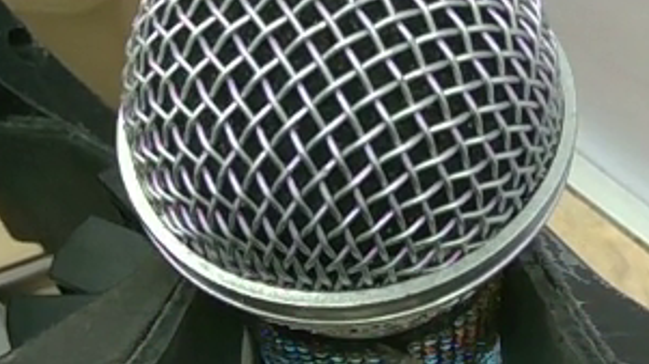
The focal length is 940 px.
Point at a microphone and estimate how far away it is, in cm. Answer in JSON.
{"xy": [345, 112], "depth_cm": 9.2}
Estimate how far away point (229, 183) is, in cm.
9.7
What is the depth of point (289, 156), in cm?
9.3
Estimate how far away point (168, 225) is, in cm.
10.3
